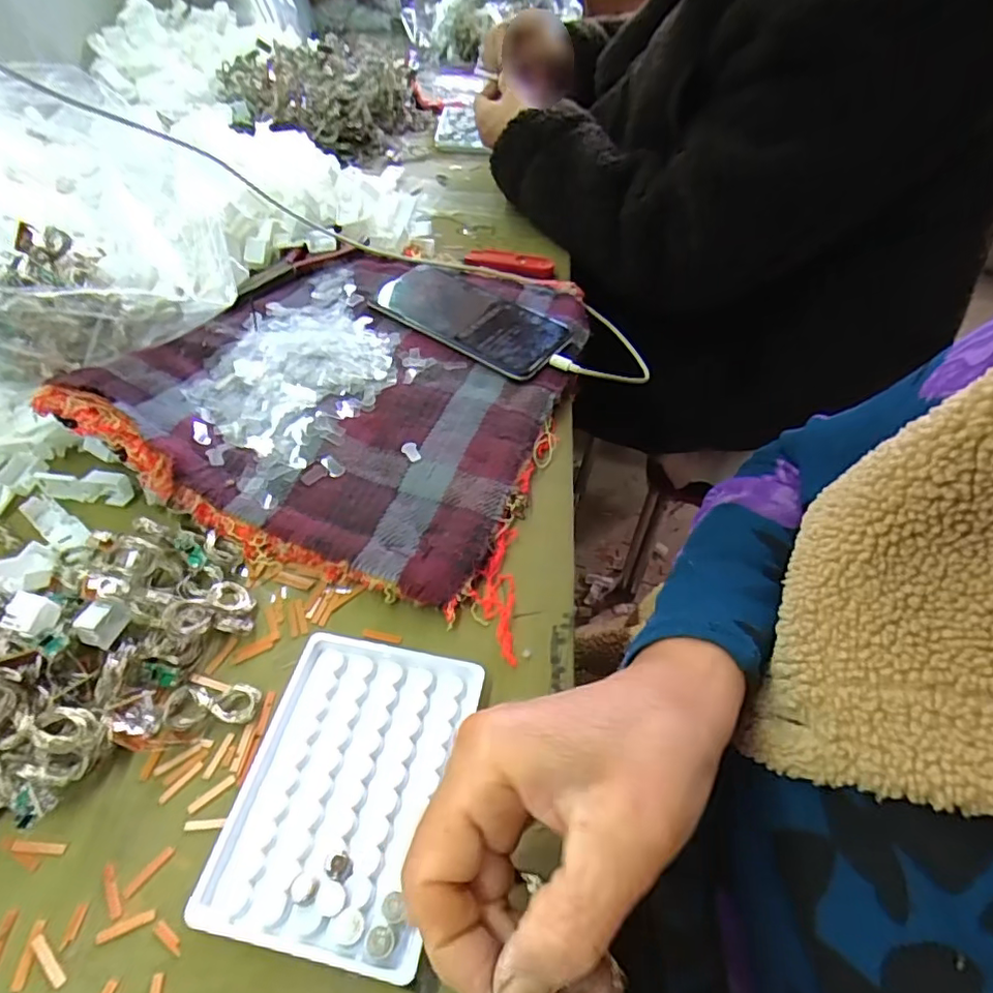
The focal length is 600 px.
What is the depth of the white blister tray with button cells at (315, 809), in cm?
27.2
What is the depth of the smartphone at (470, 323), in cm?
49.3
